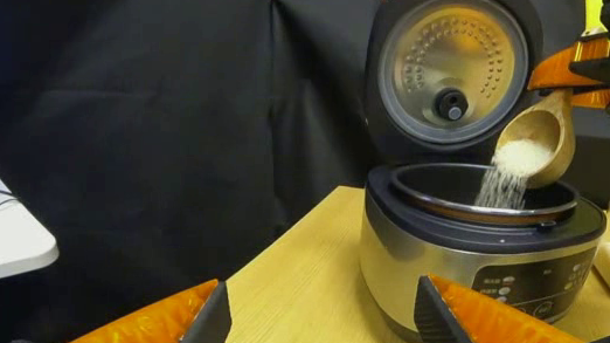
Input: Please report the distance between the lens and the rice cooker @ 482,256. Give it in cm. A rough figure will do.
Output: approx. 21 centimeters
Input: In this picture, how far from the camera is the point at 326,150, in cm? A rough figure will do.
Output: approx. 87 centimeters
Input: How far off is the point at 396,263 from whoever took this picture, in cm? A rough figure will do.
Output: approx. 26 centimeters
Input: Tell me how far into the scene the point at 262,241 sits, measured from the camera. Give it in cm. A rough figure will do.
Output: approx. 96 centimeters
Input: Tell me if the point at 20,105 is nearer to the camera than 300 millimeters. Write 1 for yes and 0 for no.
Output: 0
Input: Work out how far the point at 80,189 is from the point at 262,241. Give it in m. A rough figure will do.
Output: approx. 0.48 meters
